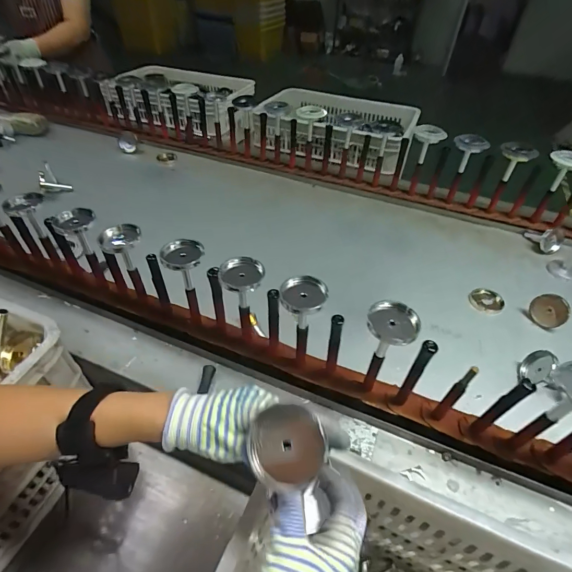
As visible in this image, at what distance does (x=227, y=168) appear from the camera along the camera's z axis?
126.5 centimetres

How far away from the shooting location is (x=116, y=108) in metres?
1.280

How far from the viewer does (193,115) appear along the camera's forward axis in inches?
53.54

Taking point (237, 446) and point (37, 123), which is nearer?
point (237, 446)

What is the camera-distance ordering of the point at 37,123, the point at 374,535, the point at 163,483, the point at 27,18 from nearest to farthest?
the point at 374,535, the point at 163,483, the point at 27,18, the point at 37,123

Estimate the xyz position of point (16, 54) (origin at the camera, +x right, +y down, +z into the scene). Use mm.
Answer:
(-973, -837, 1308)

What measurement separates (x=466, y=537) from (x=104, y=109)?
1562 mm

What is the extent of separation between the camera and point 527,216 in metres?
0.933

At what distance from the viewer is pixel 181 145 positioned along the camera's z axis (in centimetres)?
132.3

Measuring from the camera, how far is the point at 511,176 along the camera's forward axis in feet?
2.920

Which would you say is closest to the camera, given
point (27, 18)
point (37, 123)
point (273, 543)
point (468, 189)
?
point (273, 543)

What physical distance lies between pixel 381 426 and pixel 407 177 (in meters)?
0.729

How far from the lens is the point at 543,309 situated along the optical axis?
692 mm

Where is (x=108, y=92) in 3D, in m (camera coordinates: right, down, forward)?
(-0.606, -0.663, 1.237)

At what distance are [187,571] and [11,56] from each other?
5.622 ft

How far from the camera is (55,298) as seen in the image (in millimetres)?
728

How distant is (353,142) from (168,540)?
114.1 centimetres

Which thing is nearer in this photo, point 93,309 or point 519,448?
point 519,448

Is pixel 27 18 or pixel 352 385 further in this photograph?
pixel 27 18

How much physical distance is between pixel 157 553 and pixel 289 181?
97.8 cm

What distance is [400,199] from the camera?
1.060 meters

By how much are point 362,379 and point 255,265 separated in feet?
0.809

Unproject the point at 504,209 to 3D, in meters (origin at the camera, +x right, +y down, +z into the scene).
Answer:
(0.575, -0.201, 0.953)
